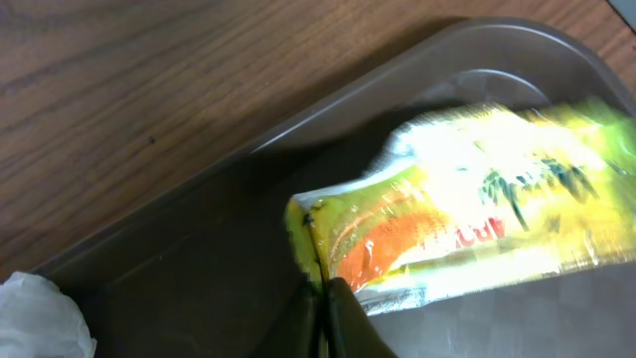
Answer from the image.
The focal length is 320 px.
**Give me the depth of the surface at (x=351, y=337). Round it.**
about 6 cm

**What's the range from the camera to the surface at (x=475, y=47)? Round it.**
about 12 cm

**Depth to the surface at (x=78, y=93), please. Round it.**
about 12 cm

